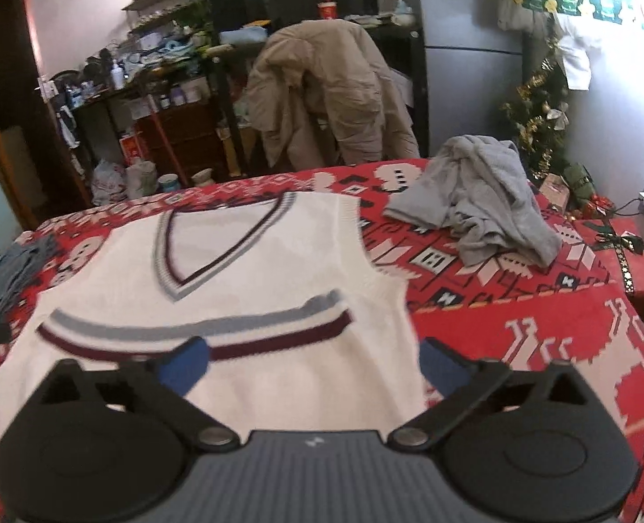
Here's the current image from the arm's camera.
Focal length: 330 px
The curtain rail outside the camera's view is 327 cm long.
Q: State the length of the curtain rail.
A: 327 cm
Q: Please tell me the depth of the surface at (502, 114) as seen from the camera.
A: 1.255 m.
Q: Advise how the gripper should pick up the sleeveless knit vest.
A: Pinch gently at the shoulders, without stretching it.
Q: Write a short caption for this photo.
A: A cream knit vest lies on a festive red cover in front of a gripper.
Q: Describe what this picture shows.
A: A black gripper faces a cream V-neck knit vest laid on a red patterned cover, with grey clothing beside it and a tan jacket, a cluttered desk and a small decorated Christmas tree behind.
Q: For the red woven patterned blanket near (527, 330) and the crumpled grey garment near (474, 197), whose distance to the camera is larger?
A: The crumpled grey garment.
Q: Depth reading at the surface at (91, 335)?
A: 0.273 m.
